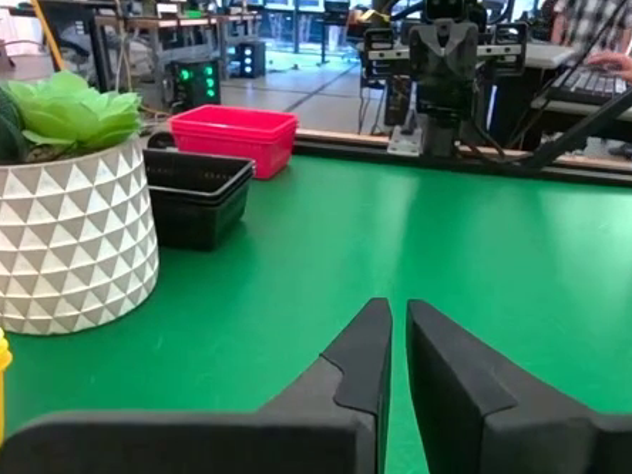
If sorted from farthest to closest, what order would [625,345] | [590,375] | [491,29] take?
[491,29], [625,345], [590,375]

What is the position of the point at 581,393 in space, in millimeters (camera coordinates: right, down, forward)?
(177, 104, 290)

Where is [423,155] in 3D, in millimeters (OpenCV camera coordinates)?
(167, -125, 706)

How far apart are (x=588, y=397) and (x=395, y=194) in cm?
36.5

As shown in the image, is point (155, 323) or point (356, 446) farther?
point (155, 323)

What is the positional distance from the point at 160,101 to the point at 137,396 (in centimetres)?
362.8

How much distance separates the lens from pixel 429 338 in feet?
0.27

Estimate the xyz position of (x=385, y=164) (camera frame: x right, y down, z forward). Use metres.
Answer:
(0.109, -0.113, 0.716)

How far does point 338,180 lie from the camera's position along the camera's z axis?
65.1 cm

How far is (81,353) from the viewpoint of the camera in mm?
328

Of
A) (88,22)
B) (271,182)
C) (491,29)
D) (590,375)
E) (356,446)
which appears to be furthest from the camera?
(88,22)

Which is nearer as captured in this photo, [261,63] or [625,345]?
[625,345]

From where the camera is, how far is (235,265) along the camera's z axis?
0.44 m

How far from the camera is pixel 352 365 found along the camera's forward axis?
72 millimetres

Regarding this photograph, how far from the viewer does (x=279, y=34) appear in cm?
470.7

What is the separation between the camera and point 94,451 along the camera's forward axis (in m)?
0.04

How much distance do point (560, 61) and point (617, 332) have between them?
77.9 cm

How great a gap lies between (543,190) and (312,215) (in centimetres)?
34.4

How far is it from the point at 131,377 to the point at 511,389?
0.29 meters

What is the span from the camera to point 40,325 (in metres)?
0.34

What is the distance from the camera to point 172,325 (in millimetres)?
357

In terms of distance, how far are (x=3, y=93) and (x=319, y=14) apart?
4.80 meters

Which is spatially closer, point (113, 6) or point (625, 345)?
point (625, 345)
